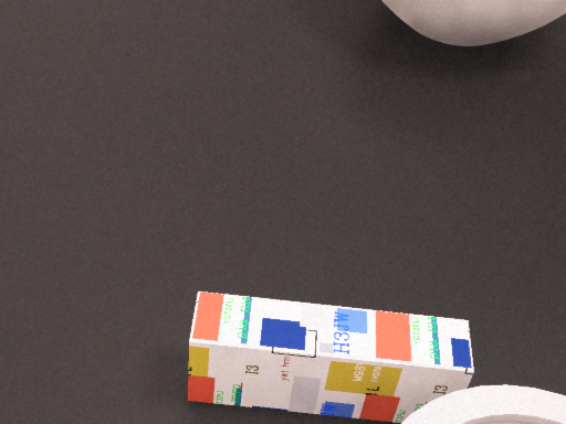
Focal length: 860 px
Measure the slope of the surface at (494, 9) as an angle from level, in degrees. ~70°
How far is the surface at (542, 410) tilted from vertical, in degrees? ~90°
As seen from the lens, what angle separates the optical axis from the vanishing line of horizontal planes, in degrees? ~44°
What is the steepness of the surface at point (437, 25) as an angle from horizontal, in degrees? ~50°
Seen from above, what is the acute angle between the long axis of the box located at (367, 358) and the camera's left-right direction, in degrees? ~4°
